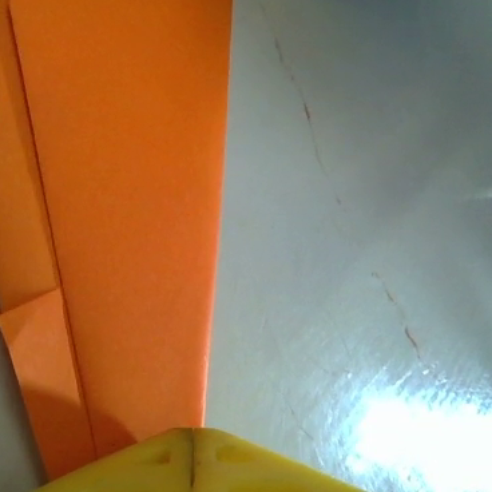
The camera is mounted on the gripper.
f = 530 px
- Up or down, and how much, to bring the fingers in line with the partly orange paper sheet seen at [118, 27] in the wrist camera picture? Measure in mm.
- up 69 millimeters
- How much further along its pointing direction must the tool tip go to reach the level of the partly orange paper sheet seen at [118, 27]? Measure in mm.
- 25 millimeters
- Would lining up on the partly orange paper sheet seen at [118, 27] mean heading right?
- no
